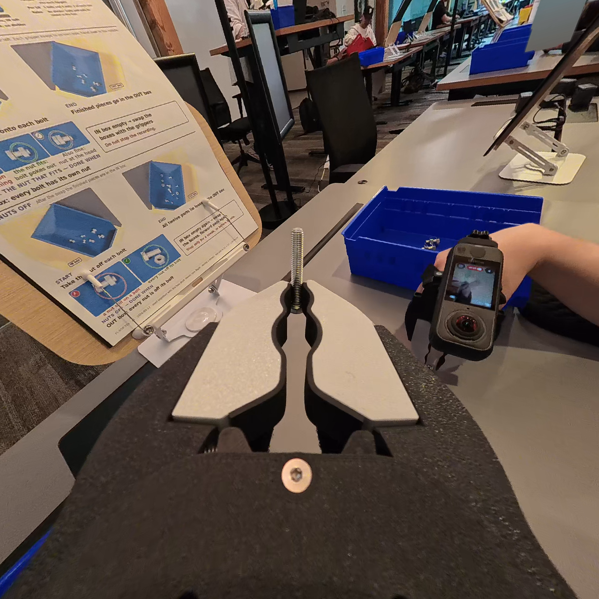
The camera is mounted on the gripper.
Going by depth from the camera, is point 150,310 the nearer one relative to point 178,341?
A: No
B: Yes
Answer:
B
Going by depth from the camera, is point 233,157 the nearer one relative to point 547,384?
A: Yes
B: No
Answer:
B
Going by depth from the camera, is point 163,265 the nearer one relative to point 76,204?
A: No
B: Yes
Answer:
A
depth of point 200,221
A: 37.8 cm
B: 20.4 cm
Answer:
A
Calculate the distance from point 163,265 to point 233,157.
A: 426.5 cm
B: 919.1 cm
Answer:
A
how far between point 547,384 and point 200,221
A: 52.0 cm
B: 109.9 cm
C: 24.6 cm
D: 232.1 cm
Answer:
A
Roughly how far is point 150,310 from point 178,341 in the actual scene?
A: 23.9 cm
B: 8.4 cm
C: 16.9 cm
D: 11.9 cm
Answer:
C
